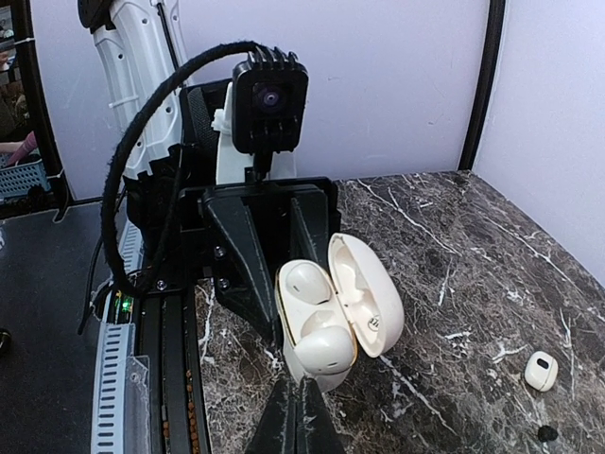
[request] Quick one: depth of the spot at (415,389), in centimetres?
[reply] The depth is 31.1 centimetres.
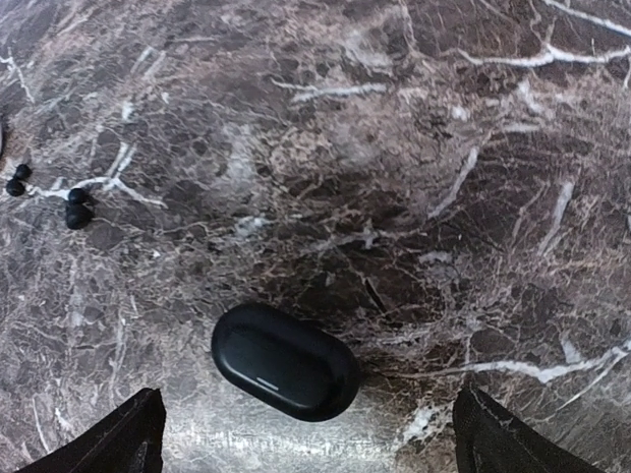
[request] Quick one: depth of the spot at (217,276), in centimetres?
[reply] The depth is 16.6 centimetres.
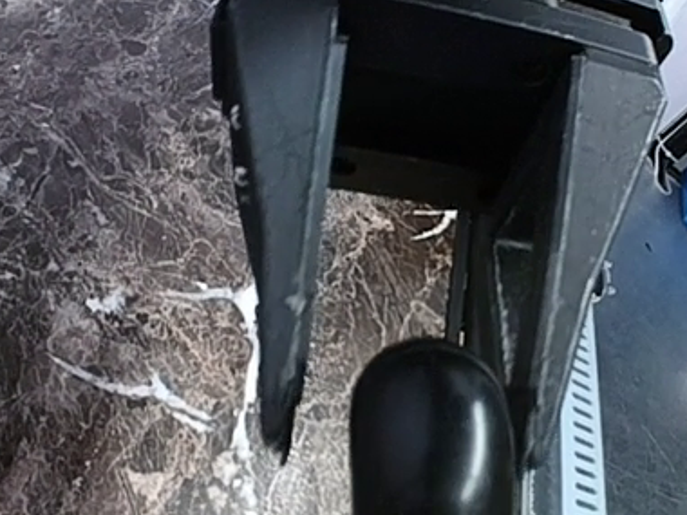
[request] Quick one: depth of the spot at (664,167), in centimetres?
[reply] The depth is 69.8 centimetres.
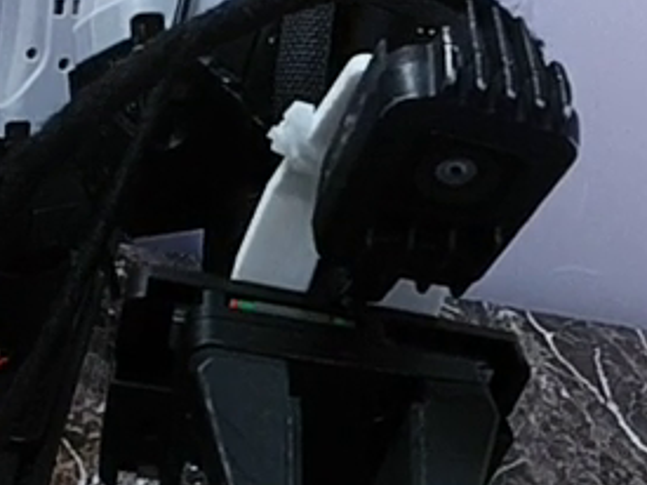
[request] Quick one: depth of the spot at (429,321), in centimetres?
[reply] The depth is 19.6 centimetres.
